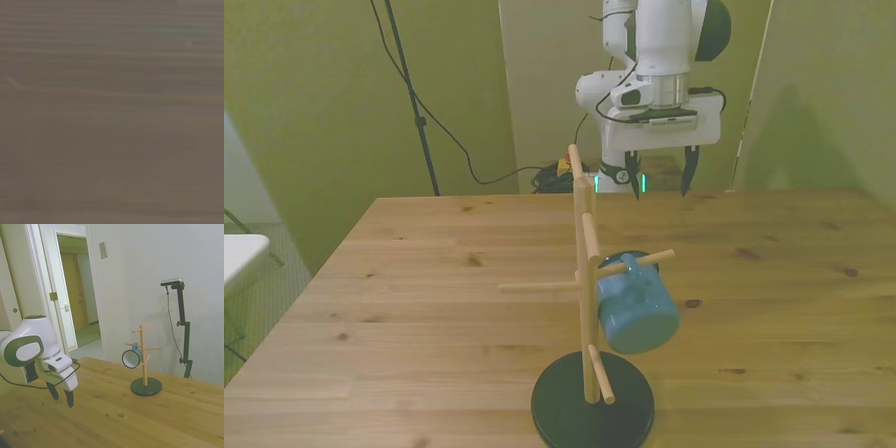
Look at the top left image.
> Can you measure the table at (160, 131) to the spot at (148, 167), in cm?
1.7 cm
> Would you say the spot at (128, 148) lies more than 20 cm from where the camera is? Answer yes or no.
yes
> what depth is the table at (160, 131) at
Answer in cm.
25.5 cm
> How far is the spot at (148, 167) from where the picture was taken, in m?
0.254 m
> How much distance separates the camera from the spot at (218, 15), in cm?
25.9 cm
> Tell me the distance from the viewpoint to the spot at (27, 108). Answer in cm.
26.4 cm
